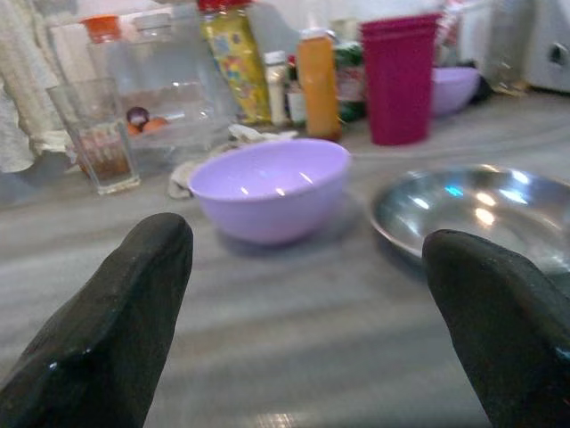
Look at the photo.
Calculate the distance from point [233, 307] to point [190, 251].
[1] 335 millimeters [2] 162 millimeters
[2]
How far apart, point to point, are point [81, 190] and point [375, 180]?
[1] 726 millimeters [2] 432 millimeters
[2]
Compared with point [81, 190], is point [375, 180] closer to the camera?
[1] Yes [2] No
[1]
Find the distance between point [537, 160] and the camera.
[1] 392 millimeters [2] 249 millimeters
[1]
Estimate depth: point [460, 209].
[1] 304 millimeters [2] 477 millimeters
[1]
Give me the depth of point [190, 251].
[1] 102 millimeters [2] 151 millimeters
[1]
